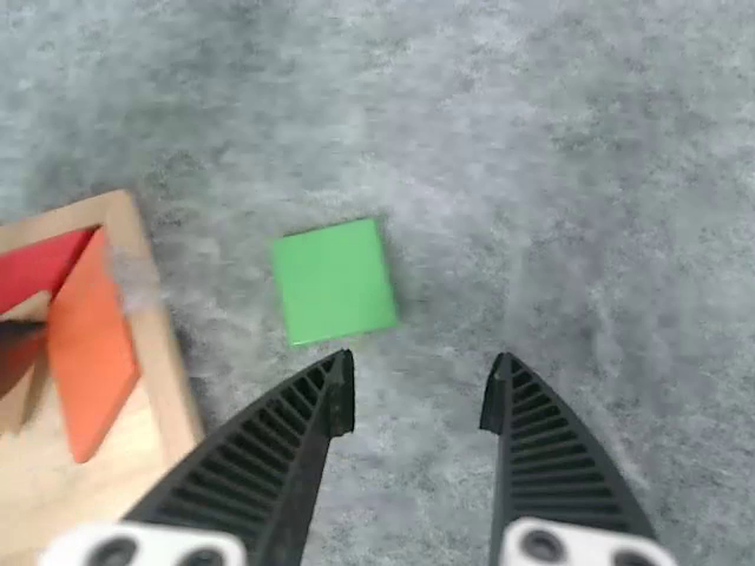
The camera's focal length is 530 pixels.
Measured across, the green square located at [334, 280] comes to 3.8cm.
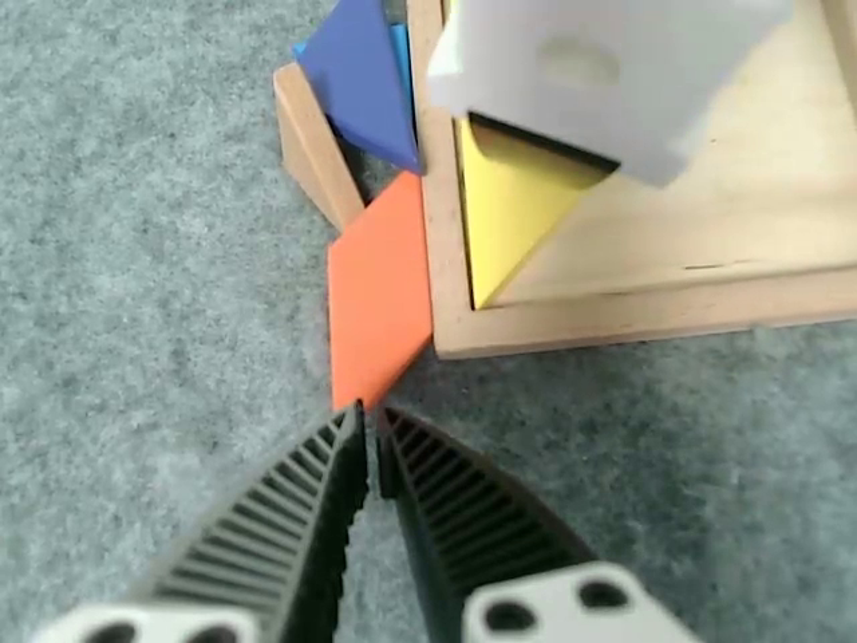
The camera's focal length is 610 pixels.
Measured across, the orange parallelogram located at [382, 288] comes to 2.3cm.
